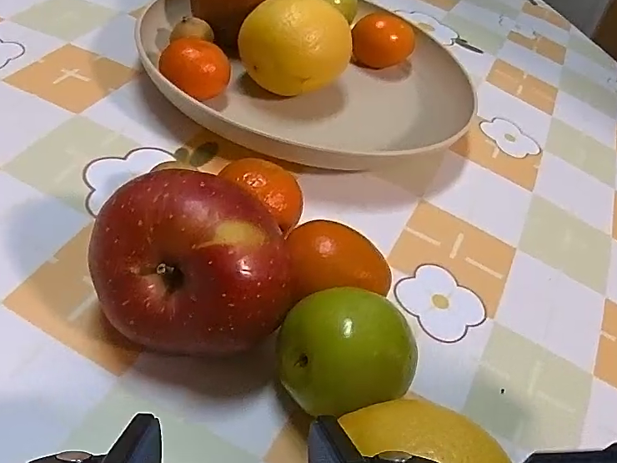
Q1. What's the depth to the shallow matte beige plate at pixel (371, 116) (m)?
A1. Approximately 0.337 metres.

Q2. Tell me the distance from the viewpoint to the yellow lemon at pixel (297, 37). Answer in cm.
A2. Approximately 29.7 centimetres.

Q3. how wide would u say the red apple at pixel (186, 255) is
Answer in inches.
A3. Approximately 2.5 inches.

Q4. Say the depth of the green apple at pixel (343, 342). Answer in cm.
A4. Approximately 18.8 centimetres.

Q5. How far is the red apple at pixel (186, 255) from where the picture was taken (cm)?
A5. Approximately 18.8 centimetres.

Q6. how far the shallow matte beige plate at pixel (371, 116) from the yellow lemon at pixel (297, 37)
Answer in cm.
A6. Approximately 6.8 centimetres.

